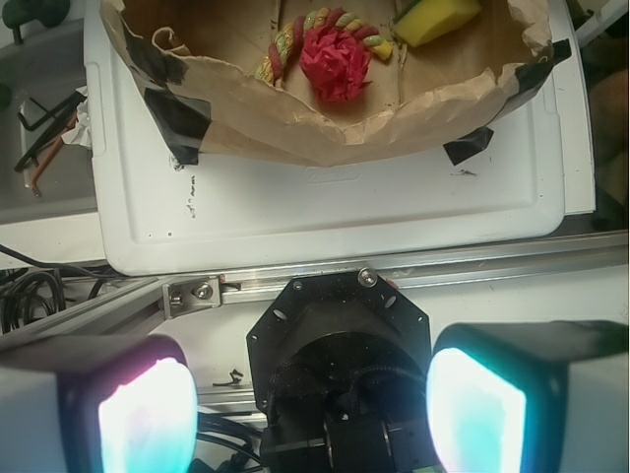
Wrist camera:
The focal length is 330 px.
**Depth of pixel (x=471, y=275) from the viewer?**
Approx. 0.270 m.

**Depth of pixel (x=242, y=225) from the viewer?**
Approx. 0.268 m.

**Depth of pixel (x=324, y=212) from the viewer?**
Approx. 0.269 m.

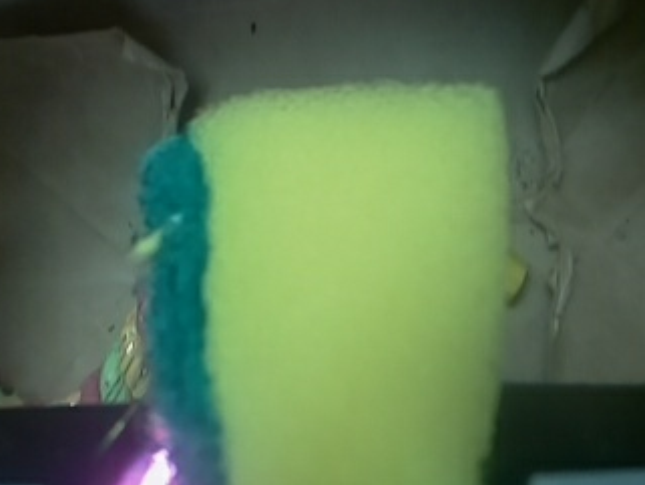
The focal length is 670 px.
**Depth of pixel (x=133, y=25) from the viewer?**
Approx. 0.194 m.

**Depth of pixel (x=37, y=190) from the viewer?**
Approx. 0.196 m.

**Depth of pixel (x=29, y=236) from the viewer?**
Approx. 0.196 m.

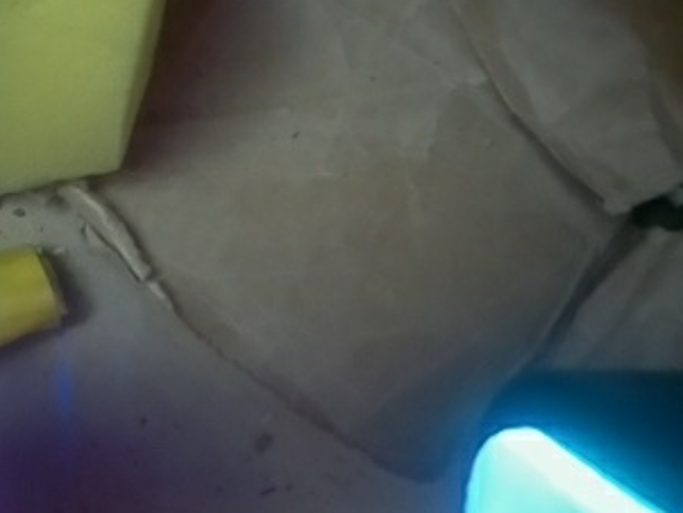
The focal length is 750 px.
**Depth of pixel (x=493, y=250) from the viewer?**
Approx. 0.125 m.

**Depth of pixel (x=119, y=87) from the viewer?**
Approx. 0.087 m.

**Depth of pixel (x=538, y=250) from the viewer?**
Approx. 0.127 m.

